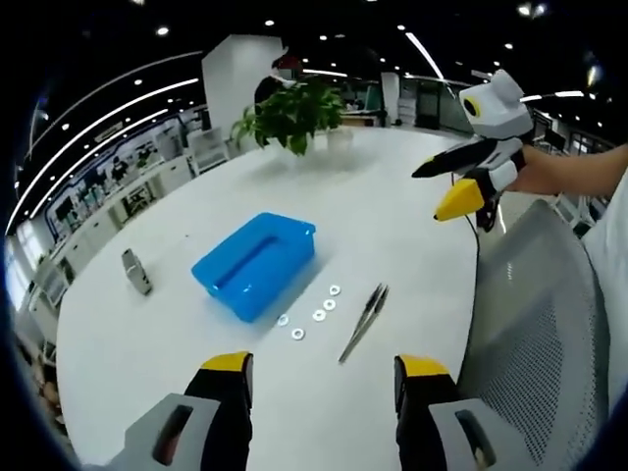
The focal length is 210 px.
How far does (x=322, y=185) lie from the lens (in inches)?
21.25

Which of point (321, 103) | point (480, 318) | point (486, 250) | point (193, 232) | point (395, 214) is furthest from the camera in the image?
point (321, 103)

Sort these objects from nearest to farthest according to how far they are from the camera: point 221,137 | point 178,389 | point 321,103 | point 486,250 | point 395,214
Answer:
point 178,389, point 486,250, point 395,214, point 321,103, point 221,137

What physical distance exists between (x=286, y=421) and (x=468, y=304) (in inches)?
10.49

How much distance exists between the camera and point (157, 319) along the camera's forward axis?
0.252 m

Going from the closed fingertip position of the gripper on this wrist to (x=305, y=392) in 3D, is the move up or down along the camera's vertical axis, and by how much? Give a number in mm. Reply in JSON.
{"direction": "down", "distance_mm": 83}

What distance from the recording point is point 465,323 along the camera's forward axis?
21.3cm

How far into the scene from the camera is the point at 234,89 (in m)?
2.033

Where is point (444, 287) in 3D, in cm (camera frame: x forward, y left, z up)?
(26.0, -17.0, -4.5)

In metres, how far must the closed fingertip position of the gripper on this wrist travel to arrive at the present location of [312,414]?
0.110

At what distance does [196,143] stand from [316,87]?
2434mm

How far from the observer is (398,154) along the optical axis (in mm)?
751

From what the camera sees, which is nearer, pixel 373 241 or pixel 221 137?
pixel 373 241

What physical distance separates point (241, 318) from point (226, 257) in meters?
0.115

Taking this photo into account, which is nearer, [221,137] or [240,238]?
[240,238]

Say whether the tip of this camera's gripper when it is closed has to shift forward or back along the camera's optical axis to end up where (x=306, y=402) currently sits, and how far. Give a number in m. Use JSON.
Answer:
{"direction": "forward", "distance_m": 0.056}

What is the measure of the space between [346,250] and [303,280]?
0.088 metres

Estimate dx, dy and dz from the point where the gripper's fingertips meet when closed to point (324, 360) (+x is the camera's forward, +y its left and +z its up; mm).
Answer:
(91, 5, -56)

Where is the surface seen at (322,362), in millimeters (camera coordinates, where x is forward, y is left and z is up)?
(205, 4, -116)

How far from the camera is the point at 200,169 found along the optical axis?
2.061 metres

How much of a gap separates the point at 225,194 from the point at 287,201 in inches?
10.20

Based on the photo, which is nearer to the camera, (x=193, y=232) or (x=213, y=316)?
(x=213, y=316)

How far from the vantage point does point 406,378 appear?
0.076 meters

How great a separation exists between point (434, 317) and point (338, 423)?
16.9 centimetres

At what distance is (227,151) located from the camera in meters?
2.346

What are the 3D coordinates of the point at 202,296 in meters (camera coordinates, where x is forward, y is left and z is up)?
(0.286, 0.198, -0.066)

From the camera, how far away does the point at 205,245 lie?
387 millimetres
